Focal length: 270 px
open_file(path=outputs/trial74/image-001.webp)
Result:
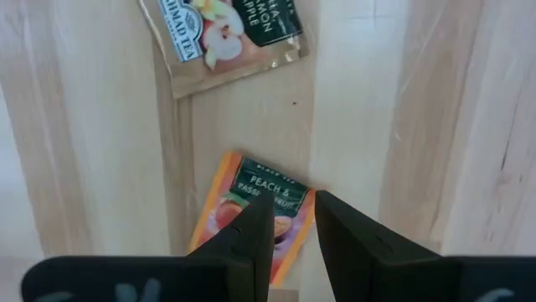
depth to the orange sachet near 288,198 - 0.161 m.
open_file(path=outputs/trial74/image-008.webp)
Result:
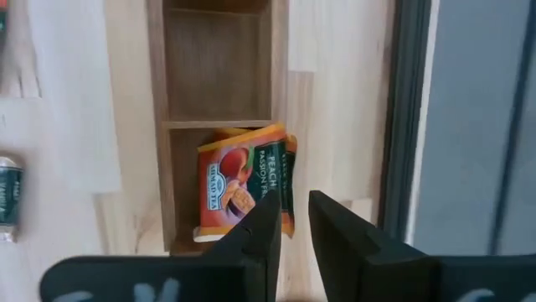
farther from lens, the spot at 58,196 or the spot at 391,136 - The spot at 391,136.
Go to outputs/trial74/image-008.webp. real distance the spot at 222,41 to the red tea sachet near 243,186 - 0.106 m.
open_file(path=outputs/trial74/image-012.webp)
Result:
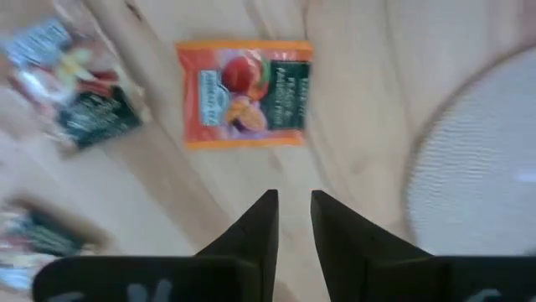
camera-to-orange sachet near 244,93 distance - 0.164 m.
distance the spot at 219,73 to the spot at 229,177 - 0.070 m.
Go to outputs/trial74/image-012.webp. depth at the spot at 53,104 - 0.150 m.
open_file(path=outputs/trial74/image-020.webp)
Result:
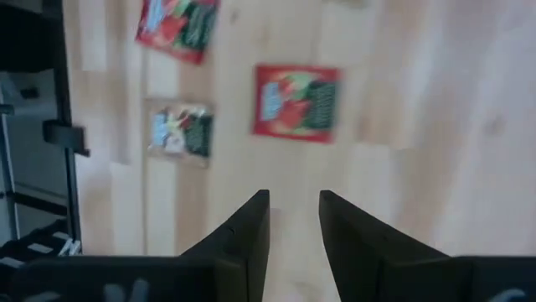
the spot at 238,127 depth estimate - 0.265 m.
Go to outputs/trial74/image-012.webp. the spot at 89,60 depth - 0.144 m.
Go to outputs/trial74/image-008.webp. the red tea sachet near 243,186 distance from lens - 0.174 m.
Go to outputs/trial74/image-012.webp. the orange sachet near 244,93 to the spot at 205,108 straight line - 0.025 m.
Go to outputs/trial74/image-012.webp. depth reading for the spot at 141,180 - 0.179 m.
